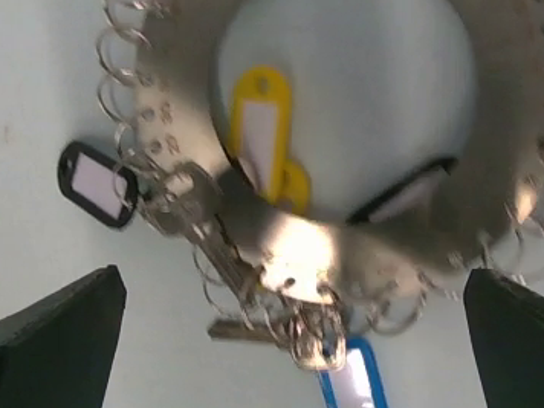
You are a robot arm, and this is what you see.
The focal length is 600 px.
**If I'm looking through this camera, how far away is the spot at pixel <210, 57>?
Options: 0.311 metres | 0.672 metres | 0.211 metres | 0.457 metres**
0.211 metres

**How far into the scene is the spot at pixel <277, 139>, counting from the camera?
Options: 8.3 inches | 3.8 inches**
8.3 inches

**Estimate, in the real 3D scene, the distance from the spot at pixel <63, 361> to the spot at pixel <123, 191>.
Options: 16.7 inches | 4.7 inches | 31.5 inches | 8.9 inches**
4.7 inches

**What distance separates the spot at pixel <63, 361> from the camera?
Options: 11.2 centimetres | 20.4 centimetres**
11.2 centimetres

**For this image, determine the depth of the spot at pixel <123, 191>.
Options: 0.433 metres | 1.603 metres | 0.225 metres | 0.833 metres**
0.225 metres

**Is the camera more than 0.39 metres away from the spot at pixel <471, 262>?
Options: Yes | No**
No

